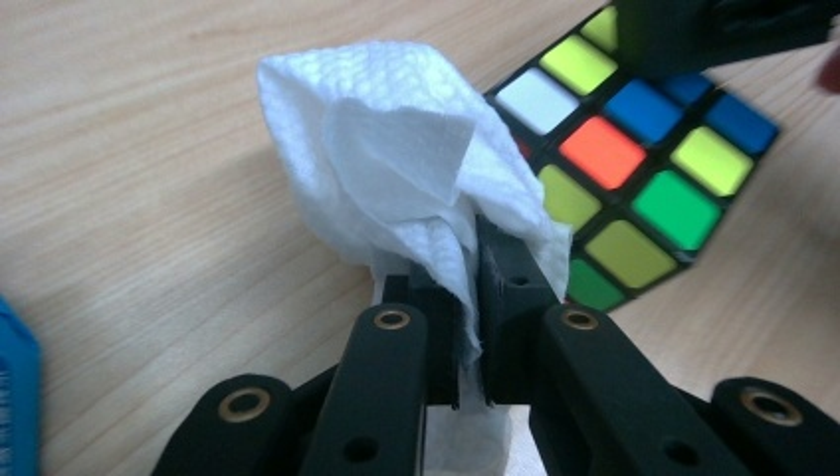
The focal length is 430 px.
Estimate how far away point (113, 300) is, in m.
0.12
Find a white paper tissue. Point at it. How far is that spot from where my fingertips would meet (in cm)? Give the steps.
Where the fingertips would meet: pixel (456, 267), depth ≈ 11.4 cm
White paper tissue: pixel (401, 157), depth ≈ 7.8 cm
Ahead = object depth - fingertip depth = 7.8 - 11.4 = -3.6 cm
Right of the fingertips ≈ -1.3 cm
Down from the fingertips ≈ -2.2 cm
Distance = √(ahead² + right² + down²) = √((-3.6)² + (-1.3)² + (-2.2)²) = 4.4 cm
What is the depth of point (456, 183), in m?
0.08
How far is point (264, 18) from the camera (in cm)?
17.2
